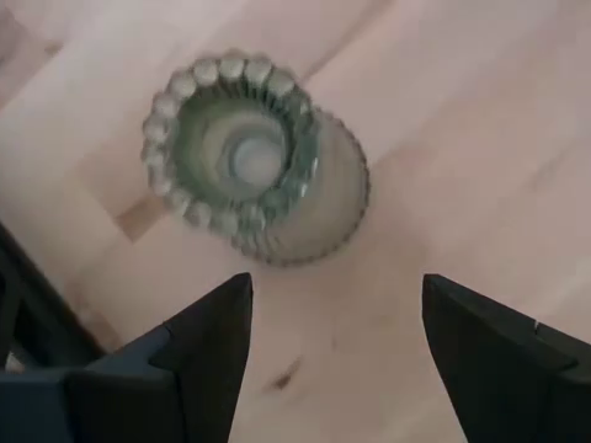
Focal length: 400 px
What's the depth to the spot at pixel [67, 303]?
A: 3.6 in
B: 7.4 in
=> B
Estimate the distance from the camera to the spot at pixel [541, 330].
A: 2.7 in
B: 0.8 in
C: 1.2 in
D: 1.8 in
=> A
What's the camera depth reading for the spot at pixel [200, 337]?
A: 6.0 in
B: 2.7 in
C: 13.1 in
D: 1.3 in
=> B
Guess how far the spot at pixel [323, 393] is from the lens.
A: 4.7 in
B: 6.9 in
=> B
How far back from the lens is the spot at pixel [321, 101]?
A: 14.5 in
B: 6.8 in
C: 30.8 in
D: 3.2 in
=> B
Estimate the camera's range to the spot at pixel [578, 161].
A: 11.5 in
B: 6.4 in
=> B
